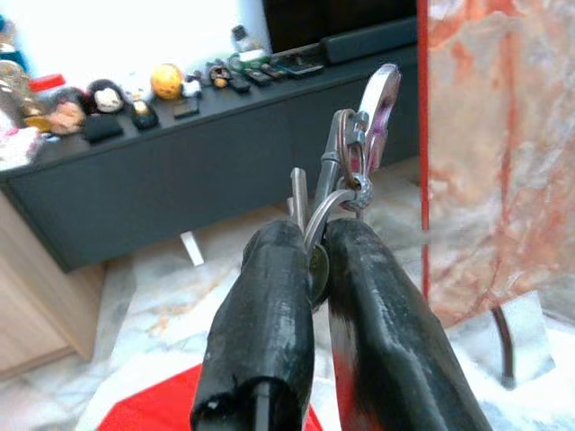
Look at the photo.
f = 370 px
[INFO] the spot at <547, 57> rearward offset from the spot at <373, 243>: 402 millimeters
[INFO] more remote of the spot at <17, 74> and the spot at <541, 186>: the spot at <17, 74>
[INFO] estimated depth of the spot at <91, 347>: 1082 millimeters
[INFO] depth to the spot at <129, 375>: 1003 millimeters
